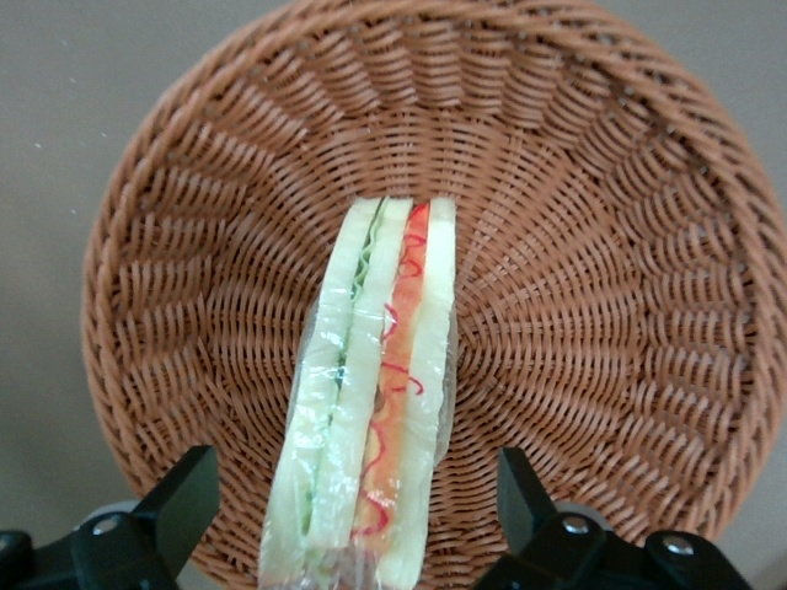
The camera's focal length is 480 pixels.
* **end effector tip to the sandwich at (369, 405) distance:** 20 millimetres
